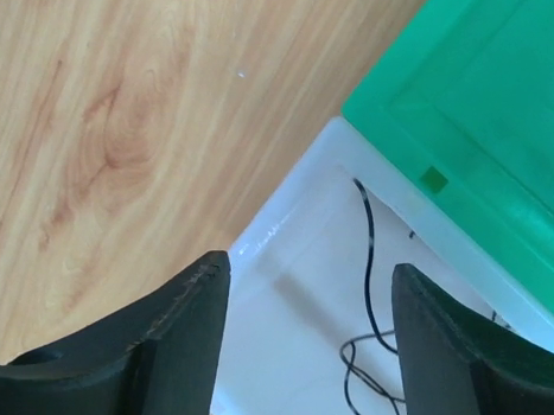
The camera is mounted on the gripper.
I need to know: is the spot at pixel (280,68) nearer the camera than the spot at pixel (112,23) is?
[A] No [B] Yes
B

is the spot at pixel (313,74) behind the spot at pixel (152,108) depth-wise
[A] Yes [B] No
B

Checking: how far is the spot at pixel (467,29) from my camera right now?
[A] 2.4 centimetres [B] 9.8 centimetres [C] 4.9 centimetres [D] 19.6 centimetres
D

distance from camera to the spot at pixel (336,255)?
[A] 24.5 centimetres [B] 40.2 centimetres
A

